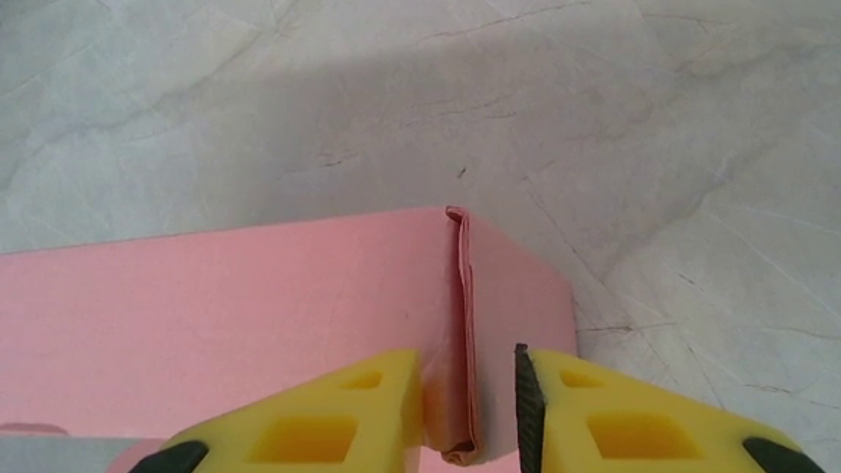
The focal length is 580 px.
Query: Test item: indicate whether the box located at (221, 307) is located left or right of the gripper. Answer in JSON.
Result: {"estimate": "left"}
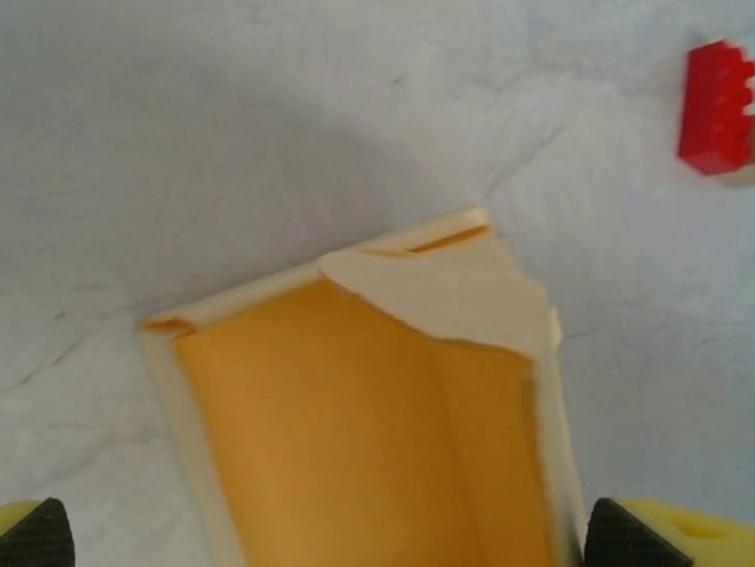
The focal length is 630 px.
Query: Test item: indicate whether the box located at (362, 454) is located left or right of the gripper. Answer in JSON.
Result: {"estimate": "right"}
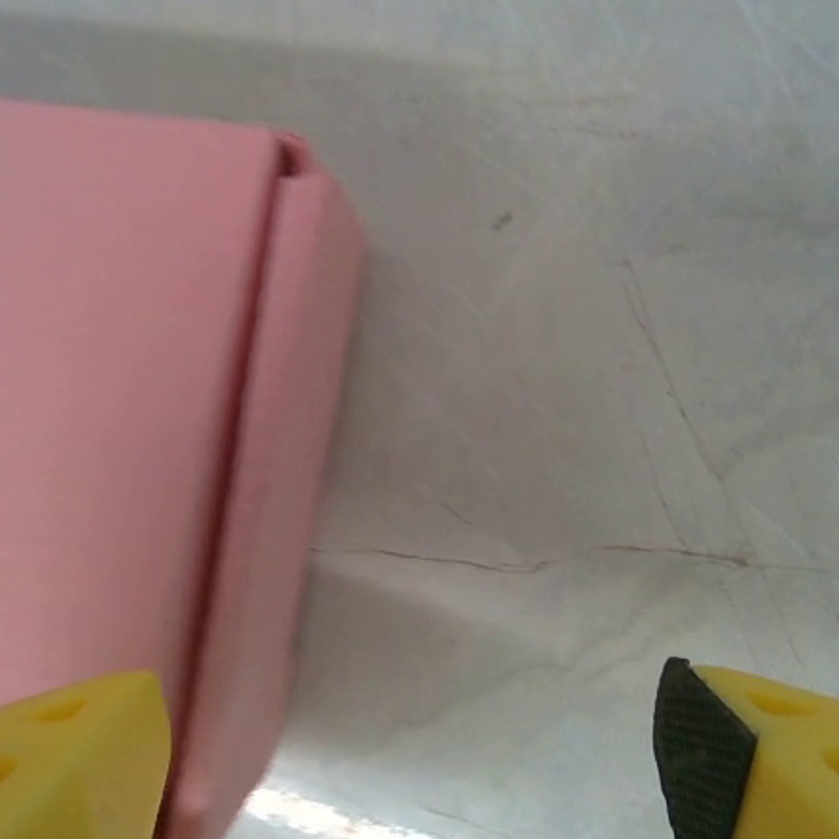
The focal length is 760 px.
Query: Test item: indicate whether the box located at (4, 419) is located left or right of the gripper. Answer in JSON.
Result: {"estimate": "left"}
